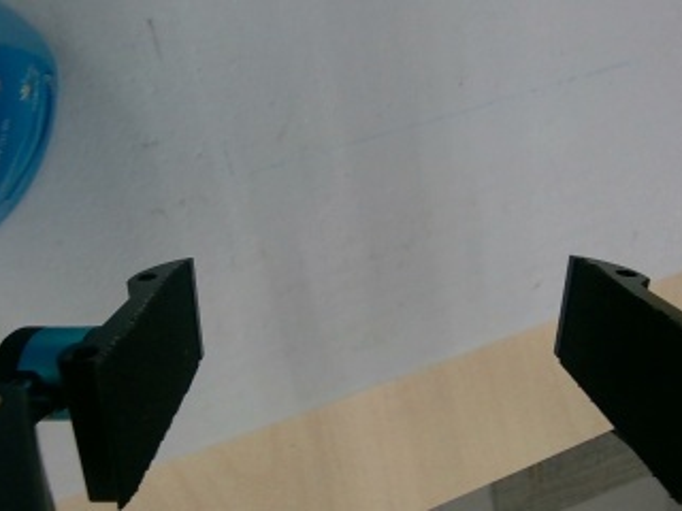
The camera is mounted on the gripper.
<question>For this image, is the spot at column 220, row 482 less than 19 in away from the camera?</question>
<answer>Yep</answer>
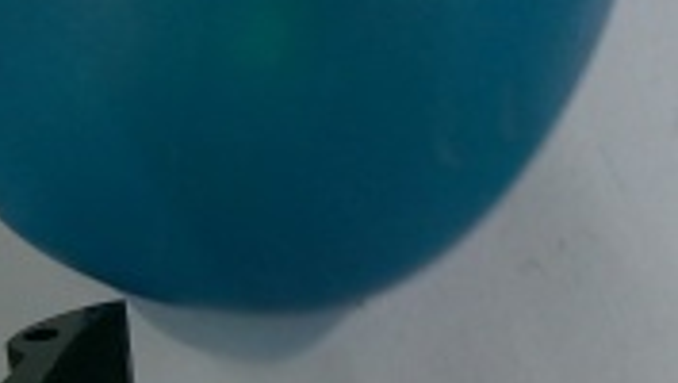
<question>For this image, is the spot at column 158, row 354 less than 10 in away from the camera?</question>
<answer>Yep</answer>
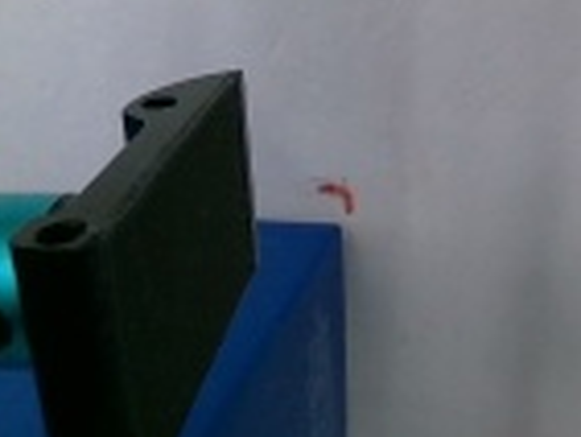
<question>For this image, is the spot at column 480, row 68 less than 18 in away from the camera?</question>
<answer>Yep</answer>
